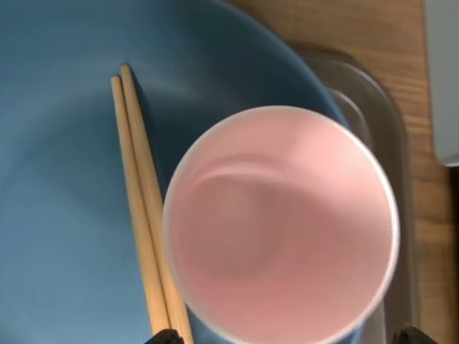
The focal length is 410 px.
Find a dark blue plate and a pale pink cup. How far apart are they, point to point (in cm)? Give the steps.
Dark blue plate: at (15, 313), depth ≈ 17.1 cm
Pale pink cup: at (305, 256), depth ≈ 15.4 cm
Offset in the image plane ≈ 12.6 cm
Depth offset = 17.1 - 15.4 = 1.7 cm
Distance = √(offset in the image plane² + depth offset²) = √(12.6² + 1.7²) = 12.7 cm
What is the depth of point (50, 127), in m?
0.18
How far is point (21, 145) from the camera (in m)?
0.17
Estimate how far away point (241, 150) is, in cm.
13.5
